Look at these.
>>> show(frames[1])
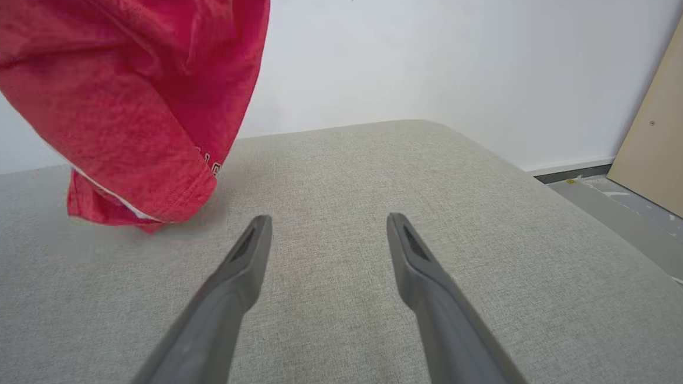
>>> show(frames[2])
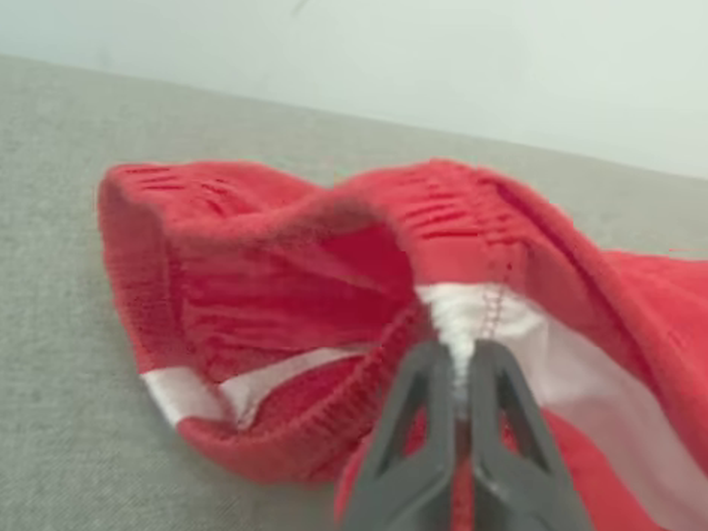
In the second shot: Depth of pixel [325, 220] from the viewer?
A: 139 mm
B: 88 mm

A

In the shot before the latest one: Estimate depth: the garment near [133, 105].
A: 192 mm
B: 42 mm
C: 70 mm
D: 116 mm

A

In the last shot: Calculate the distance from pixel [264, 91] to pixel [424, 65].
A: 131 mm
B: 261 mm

A

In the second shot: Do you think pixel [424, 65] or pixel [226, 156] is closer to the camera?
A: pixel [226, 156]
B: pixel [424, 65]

A

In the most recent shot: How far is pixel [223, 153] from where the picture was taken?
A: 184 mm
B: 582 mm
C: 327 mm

C

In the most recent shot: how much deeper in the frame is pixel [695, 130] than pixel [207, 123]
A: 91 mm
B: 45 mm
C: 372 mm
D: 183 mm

C

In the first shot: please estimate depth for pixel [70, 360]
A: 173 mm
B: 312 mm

A

